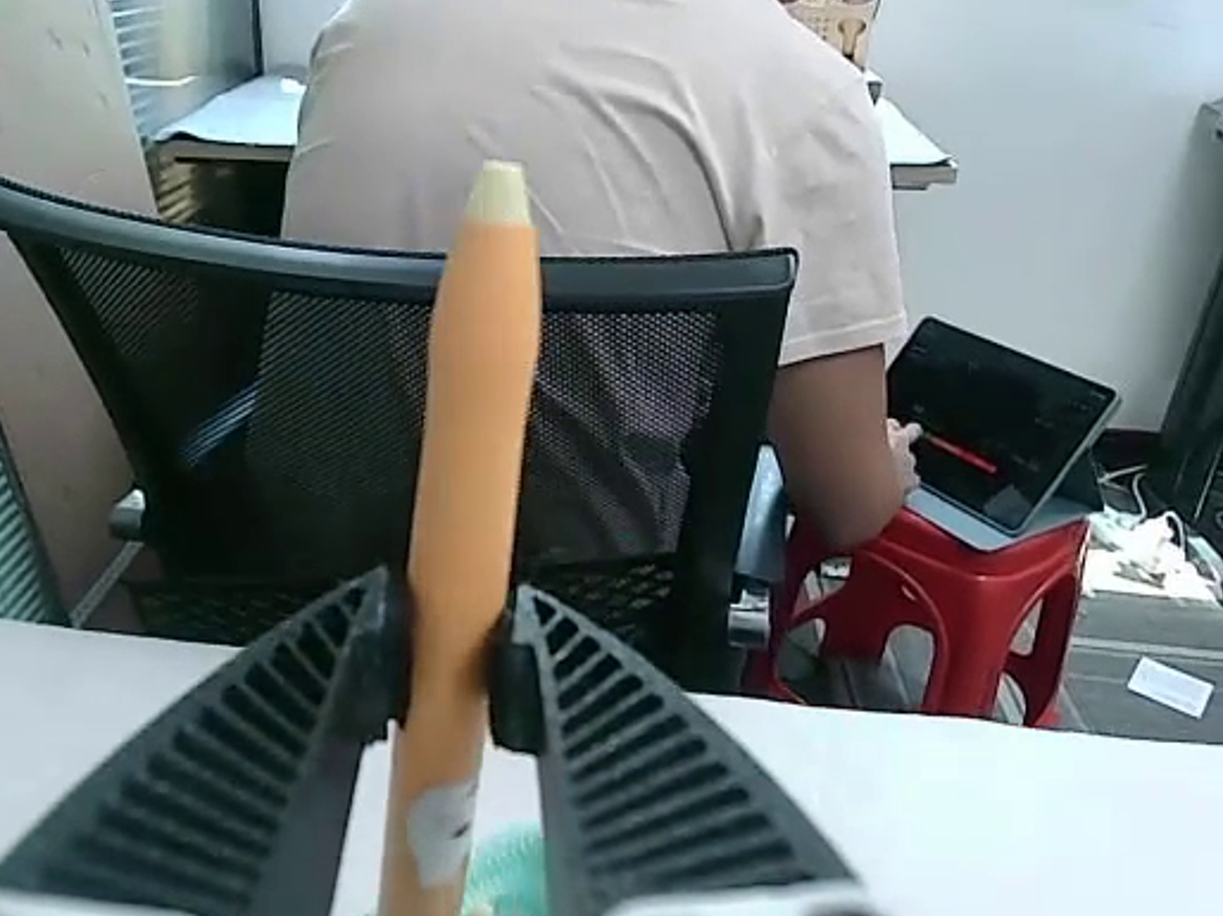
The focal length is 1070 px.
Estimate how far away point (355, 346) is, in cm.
62.1
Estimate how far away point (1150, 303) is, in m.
2.185
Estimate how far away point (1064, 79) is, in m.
2.039
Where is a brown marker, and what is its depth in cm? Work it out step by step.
Position in the image: (488, 317)
Opposite edges: (410, 582), (505, 591)
Size in pixels = sqrt((505 - 410)**2 + (591 - 582)**2) = 95 px
Real size ~ 1.2 cm
Depth = focal length * real size / size in pixels = 1070 * 1.2 / 95 = 13.5 cm
